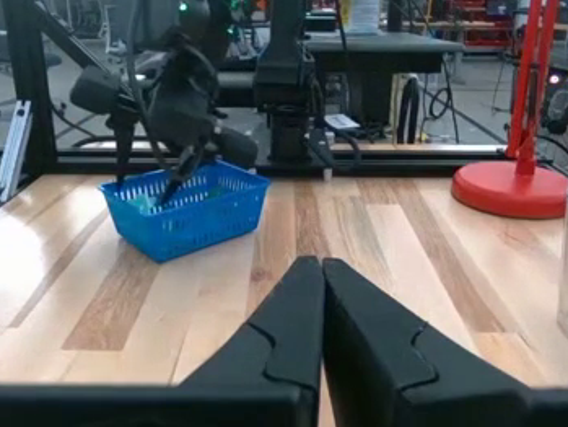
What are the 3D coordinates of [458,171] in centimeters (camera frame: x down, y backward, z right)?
(-5.5, -69.9, 22.9)

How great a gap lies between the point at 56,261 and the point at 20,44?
0.349 meters

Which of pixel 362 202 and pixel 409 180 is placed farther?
pixel 409 180

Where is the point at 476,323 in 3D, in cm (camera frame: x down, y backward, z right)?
(8.7, -42.7, 15.3)

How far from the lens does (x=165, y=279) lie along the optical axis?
484mm

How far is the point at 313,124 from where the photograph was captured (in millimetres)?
795

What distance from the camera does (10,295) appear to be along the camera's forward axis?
45.4 cm

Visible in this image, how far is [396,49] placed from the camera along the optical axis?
3.780ft

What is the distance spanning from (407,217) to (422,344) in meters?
0.566

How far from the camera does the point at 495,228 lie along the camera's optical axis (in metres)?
0.593

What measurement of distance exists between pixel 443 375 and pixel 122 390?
4.0 centimetres

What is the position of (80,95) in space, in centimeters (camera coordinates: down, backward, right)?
(-11.0, -48.3, -18.9)

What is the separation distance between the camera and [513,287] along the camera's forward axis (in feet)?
1.569

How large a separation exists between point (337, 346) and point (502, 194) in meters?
0.599

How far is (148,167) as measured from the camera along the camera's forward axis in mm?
708

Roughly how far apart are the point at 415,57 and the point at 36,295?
0.977 m

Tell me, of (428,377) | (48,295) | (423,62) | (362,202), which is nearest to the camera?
(428,377)

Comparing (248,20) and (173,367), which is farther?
(248,20)

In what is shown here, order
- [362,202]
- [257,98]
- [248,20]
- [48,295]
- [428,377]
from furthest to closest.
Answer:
[257,98], [362,202], [248,20], [48,295], [428,377]

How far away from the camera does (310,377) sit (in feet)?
0.202

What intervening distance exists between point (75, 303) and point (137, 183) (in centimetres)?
17.0

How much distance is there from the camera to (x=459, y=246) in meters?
0.554

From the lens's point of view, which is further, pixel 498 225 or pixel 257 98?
pixel 257 98
